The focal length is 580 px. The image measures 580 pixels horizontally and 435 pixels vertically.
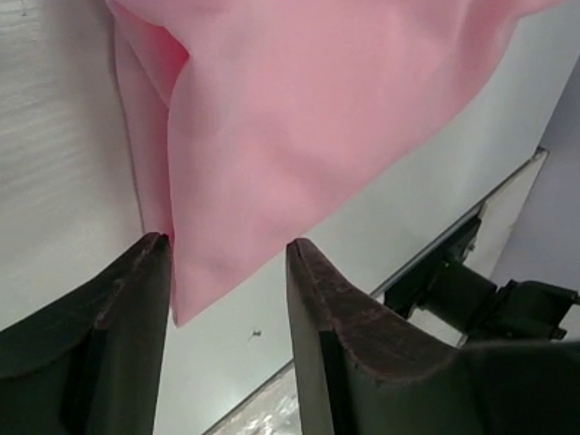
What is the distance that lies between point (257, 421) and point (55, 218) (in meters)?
0.318

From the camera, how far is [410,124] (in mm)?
274

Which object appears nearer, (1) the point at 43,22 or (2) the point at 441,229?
(1) the point at 43,22

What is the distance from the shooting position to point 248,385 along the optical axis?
16.07 inches

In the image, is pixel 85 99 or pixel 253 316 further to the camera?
pixel 253 316

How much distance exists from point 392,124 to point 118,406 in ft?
0.663

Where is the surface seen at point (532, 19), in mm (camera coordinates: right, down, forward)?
(197, -161, 467)

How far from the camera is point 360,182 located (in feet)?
0.909

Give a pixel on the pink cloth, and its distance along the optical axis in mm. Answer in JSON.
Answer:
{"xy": [366, 6], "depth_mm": 208}

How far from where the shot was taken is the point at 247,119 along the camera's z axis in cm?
19.5

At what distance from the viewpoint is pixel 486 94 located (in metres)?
0.475

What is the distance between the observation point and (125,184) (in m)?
0.207

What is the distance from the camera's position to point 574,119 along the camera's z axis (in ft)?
2.465

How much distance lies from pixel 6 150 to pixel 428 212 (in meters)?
0.415

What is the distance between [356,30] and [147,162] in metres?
0.091

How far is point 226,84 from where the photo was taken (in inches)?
6.86

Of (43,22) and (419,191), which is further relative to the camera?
(419,191)

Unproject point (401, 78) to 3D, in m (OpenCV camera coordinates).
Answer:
(0.048, -0.060, 0.246)
